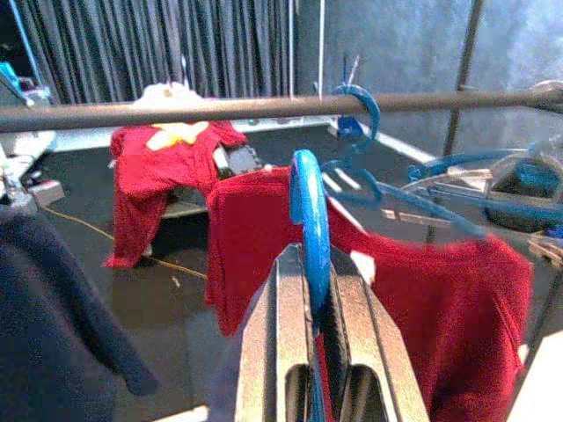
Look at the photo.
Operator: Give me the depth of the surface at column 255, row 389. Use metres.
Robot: 0.063 m.
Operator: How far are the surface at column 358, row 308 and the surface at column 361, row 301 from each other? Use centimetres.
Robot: 0.2 cm.
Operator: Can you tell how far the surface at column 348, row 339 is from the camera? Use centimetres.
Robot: 7.1 cm.
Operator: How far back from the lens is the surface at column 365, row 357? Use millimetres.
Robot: 68 mm.
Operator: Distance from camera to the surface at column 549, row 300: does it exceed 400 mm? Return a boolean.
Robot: True
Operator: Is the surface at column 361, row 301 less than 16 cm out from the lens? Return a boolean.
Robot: True
